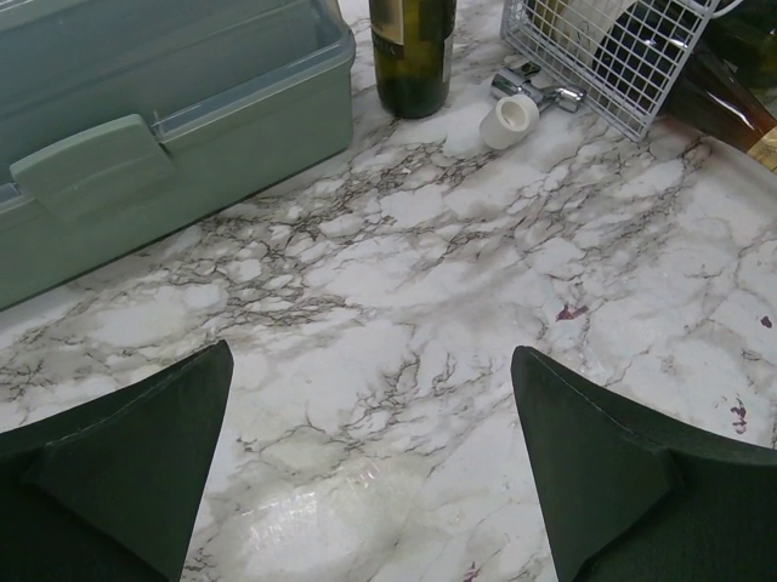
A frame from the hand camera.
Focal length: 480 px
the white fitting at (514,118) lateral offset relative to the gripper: right 4.5 in
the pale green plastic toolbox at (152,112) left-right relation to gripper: left
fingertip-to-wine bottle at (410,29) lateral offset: right 0.9 in
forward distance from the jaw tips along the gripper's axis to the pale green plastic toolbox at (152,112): 9.1 in
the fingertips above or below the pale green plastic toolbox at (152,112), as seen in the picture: below
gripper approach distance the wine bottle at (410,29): 13.6 in
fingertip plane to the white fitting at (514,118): 12.2 in
